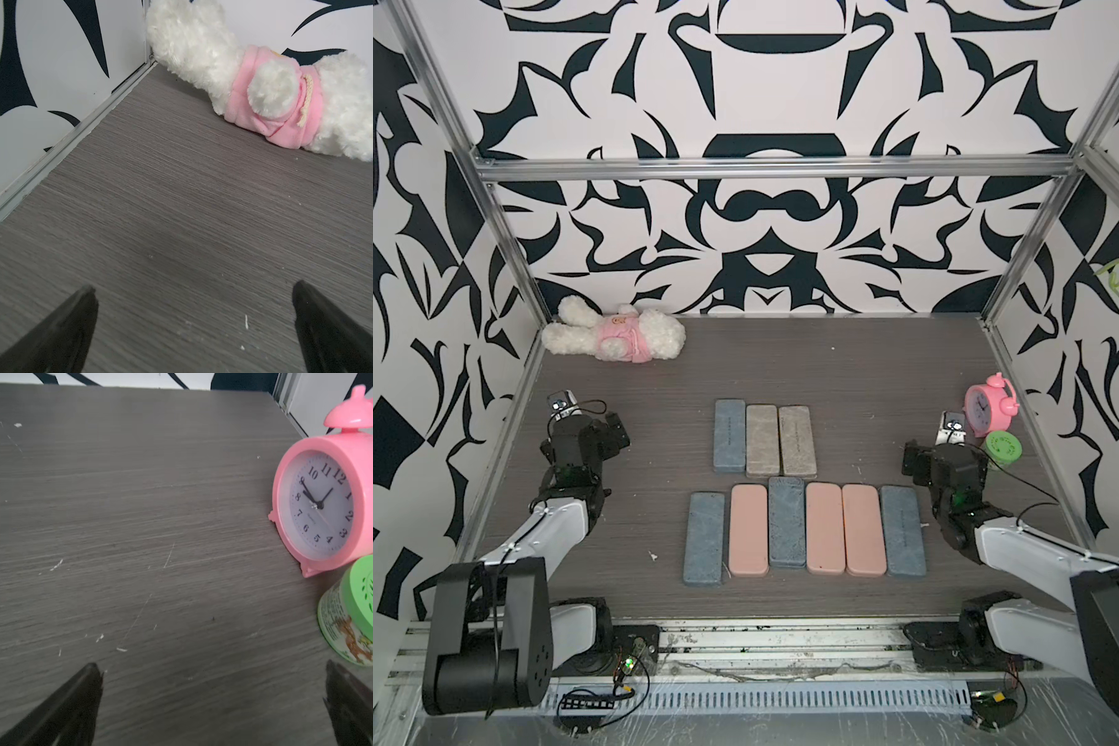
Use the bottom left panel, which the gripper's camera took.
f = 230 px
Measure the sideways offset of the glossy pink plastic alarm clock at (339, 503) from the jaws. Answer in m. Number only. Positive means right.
0.094

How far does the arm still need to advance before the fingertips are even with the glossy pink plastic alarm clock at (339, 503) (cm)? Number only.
11.8

